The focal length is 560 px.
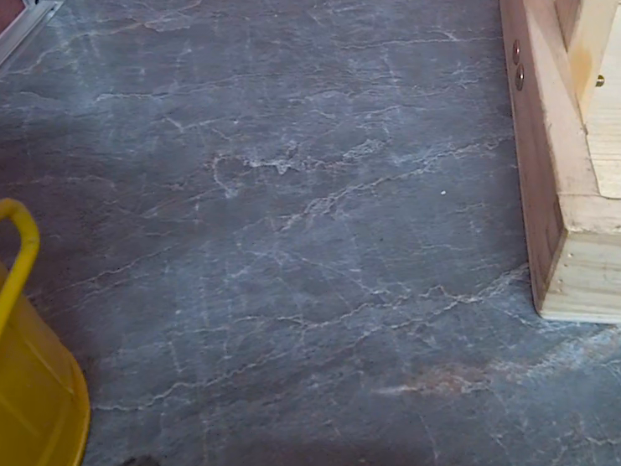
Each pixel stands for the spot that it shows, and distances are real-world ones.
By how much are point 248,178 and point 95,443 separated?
0.113m

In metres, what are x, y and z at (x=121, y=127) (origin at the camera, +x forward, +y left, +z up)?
(0.304, 0.089, 0.051)

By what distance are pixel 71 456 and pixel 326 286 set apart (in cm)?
9.2

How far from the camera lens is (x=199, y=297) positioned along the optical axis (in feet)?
0.778

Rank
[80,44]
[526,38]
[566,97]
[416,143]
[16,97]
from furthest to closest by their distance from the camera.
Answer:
[80,44]
[16,97]
[416,143]
[526,38]
[566,97]

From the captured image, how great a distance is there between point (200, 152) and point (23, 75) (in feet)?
0.396

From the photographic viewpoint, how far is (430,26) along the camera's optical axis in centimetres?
33.1

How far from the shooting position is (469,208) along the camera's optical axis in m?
0.244

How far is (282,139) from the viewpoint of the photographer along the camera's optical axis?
0.285m

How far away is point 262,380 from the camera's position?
8.37 inches

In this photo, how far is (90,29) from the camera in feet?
1.178

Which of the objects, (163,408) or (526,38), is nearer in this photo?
(163,408)

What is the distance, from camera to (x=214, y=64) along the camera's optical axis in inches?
12.95

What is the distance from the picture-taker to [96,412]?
0.707 feet

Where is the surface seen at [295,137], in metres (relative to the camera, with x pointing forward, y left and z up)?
(0.285, 0.005, 0.045)

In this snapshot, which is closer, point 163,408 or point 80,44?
point 163,408

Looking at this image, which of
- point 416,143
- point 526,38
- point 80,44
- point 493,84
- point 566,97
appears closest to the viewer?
point 566,97

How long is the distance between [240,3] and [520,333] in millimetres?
264

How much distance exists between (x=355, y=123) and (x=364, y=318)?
105 millimetres

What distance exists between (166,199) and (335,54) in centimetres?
12.4

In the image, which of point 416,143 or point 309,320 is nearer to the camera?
point 309,320

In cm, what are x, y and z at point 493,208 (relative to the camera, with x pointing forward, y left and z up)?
(24.2, -8.2, 1.0)

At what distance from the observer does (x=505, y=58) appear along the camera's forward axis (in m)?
0.300
